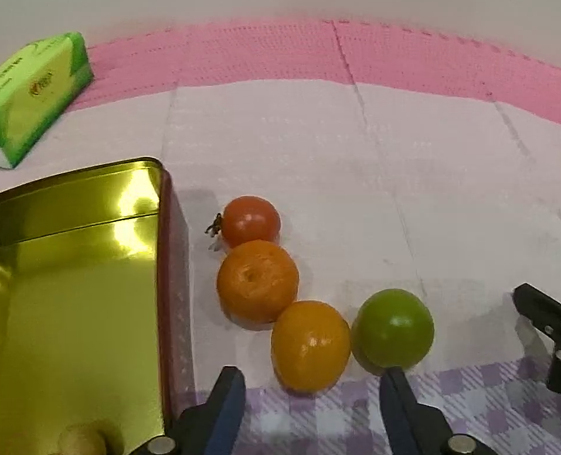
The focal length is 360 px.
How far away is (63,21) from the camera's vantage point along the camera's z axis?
0.339 m

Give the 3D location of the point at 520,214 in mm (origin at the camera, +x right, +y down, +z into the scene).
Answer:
(168, -16, 216)

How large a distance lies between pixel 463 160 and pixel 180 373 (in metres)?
0.237

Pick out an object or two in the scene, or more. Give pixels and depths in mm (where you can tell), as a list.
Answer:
- gold toffee tin [41, 214]: 186 mm
- green tissue pack [23, 99]

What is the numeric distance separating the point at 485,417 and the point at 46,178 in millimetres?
264

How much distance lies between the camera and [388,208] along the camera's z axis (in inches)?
8.45

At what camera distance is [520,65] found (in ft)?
1.177

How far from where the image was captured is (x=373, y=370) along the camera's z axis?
0.514ft

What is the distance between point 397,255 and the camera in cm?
19.5

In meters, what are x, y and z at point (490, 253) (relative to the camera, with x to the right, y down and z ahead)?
(0.130, 0.013, 0.196)

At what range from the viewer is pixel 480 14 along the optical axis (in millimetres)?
350

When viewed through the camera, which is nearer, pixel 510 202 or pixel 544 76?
pixel 510 202

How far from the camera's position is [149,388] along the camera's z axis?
151 mm

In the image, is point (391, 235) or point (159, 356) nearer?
point (159, 356)

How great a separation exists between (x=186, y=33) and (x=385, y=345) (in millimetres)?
390

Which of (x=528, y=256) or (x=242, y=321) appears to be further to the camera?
(x=528, y=256)

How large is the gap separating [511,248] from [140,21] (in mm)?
446

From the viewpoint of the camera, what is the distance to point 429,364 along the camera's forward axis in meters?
0.158
